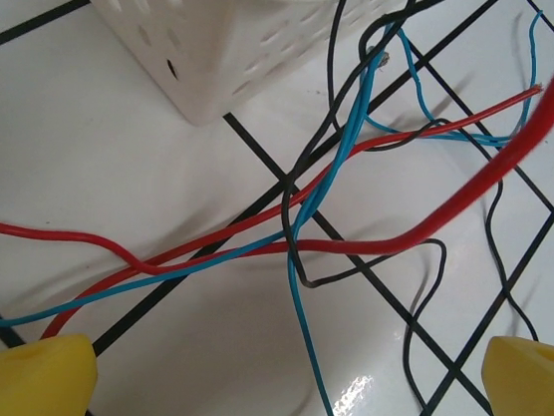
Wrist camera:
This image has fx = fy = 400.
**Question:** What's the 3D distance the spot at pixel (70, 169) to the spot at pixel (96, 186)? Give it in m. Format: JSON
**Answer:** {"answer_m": 0.010}

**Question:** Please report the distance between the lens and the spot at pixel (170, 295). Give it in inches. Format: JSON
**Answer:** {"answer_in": 5.1}

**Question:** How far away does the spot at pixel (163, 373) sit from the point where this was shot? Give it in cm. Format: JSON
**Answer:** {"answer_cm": 12.3}

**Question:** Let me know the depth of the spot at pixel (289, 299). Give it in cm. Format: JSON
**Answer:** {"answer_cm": 14.1}

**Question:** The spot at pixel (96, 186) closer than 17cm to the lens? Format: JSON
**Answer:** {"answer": true}

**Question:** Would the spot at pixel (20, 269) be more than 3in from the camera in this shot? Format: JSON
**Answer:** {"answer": true}

